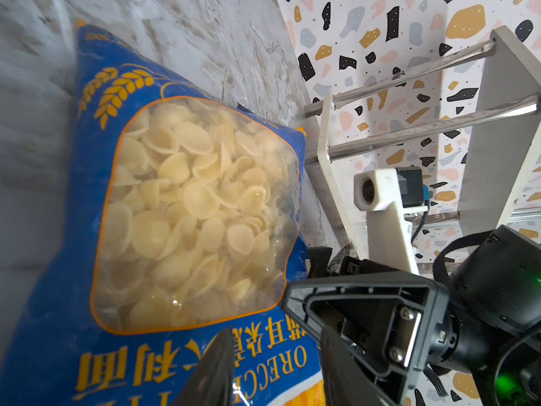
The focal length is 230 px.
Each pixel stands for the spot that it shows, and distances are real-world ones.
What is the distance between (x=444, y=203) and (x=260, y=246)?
2.983 feet

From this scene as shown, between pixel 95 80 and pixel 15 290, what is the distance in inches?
4.07

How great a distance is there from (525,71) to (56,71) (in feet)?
1.619

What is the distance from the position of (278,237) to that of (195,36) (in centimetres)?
20.9

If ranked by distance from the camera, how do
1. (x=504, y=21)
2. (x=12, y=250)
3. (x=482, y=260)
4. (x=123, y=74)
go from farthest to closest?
(x=504, y=21)
(x=482, y=260)
(x=123, y=74)
(x=12, y=250)

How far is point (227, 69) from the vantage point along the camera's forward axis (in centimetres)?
27.8

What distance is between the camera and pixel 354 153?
1.254ft

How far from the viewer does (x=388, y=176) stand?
0.178m

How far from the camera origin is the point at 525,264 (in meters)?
0.144

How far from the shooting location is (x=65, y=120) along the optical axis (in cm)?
13.5

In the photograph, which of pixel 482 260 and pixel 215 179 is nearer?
pixel 215 179

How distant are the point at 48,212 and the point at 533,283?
0.291 metres

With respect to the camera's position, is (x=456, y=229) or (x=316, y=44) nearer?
(x=316, y=44)

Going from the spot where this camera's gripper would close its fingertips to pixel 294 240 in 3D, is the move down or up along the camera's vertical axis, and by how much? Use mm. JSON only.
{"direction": "up", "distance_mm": 27}

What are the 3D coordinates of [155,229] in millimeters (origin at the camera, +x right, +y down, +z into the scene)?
(-54, 12, 110)

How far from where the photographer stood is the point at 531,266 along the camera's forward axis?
5.57 inches

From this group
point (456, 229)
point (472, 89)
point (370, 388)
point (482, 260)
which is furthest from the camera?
point (456, 229)

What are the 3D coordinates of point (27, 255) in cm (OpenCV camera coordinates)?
(-11.7, 2.4, 11.3)

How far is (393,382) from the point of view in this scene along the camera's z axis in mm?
116

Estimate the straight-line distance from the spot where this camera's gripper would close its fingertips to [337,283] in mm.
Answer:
49

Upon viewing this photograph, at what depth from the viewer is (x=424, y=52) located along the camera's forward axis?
0.501 metres

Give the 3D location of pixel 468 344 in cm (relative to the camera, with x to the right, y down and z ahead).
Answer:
(15.1, 10.1, 16.2)

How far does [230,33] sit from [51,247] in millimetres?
285

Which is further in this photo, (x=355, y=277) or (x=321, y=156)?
(x=321, y=156)

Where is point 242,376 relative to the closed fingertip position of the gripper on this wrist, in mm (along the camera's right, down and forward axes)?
(-18, 29, 24)

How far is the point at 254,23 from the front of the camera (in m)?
0.358

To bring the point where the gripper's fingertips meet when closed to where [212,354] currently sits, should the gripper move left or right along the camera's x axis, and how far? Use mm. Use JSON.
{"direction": "left", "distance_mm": 22}
